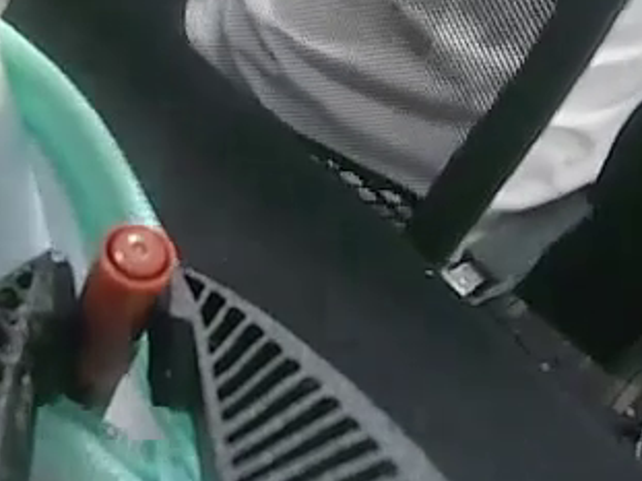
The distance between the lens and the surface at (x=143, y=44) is 558 millimeters.
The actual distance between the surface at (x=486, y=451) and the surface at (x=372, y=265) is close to 110 millimeters.
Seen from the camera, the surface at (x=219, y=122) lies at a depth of 536 millimeters.
